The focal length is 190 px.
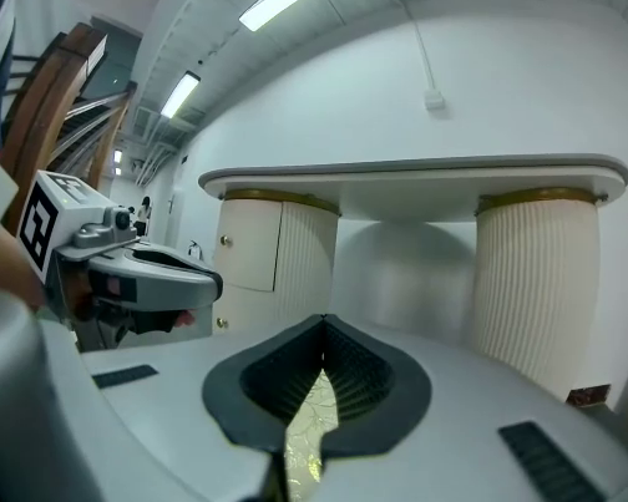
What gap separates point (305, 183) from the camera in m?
0.376

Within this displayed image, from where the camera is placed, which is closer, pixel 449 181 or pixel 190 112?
pixel 449 181

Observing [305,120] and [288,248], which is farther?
[305,120]

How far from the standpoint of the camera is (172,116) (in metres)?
2.102

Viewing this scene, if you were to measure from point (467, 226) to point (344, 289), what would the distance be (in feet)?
1.983

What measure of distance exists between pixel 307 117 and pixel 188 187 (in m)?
2.215

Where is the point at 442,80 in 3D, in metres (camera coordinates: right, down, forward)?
(0.641, -0.832, 0.578)

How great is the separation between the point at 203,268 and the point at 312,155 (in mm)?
1070

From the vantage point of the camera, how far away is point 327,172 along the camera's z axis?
0.337m

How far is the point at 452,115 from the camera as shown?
579 mm

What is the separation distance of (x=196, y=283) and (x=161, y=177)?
6014 millimetres

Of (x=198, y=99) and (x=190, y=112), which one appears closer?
(x=198, y=99)

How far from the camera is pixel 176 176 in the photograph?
301.5 cm

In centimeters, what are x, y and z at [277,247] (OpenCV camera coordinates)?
(-9.1, -0.8, 46.6)

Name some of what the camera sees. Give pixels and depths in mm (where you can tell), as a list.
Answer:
- table [418, 173]: 263 mm
- cushion [303, 434]

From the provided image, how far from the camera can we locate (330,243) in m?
0.565

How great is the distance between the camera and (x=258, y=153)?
4.556 feet

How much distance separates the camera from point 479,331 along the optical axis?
1.007 feet
